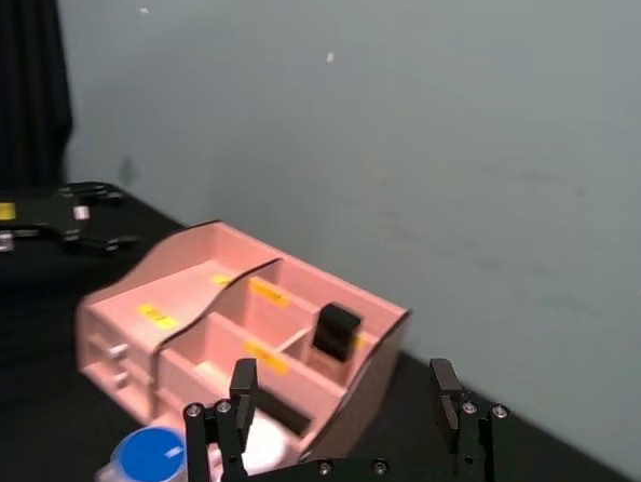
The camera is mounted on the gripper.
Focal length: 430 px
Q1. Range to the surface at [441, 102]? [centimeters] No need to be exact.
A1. 51 centimeters

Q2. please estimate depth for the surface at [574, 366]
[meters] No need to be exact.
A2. 0.50 meters

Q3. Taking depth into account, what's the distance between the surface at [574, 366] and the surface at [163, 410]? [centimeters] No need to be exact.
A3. 46 centimeters

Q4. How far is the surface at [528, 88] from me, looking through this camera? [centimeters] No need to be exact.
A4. 46 centimeters

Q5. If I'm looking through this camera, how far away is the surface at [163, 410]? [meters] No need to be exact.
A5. 0.41 meters

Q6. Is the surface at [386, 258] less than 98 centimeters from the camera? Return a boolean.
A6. true

